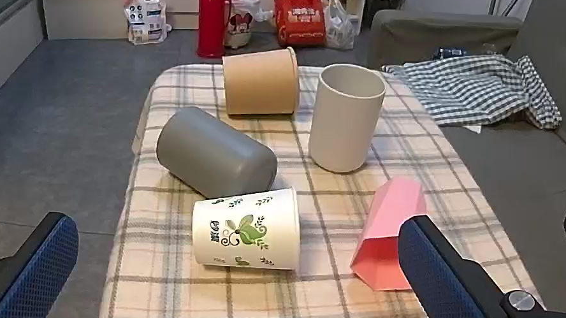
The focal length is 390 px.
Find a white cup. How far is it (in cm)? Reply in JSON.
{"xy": [345, 116], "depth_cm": 37.8}
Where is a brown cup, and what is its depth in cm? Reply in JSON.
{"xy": [260, 79], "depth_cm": 46.4}
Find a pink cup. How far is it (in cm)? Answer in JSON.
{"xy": [389, 234], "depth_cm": 27.6}
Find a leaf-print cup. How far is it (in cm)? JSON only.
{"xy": [246, 229], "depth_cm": 28.3}
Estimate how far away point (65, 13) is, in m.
1.892
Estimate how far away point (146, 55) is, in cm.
182.9
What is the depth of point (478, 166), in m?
0.736
